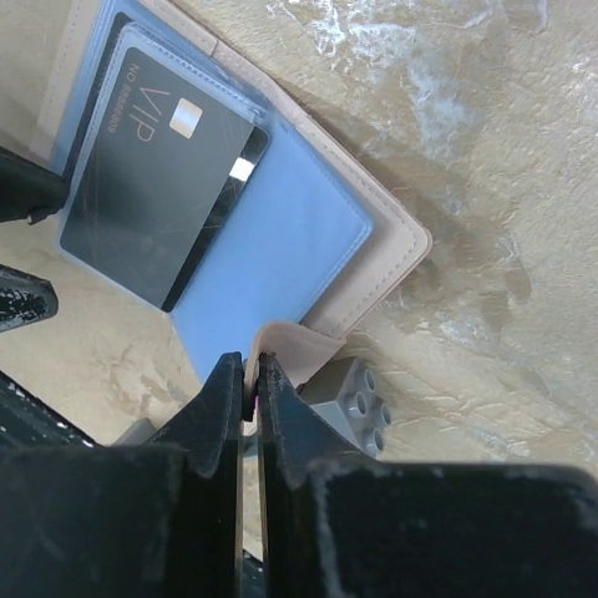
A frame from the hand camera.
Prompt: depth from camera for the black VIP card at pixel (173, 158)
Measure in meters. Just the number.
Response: 0.168

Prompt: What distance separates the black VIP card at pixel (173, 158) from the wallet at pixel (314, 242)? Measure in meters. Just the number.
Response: 0.058

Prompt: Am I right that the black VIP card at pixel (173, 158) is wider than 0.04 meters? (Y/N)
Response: Y

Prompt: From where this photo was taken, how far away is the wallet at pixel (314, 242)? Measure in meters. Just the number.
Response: 0.152

